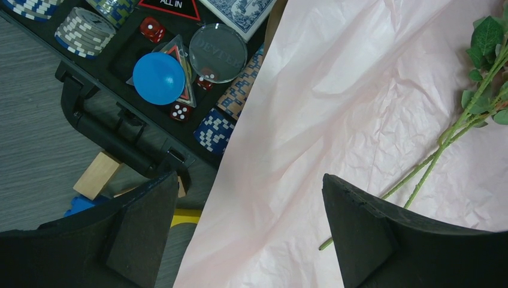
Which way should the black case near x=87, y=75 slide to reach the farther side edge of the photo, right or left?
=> right
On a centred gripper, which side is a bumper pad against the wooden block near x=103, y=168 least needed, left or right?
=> right
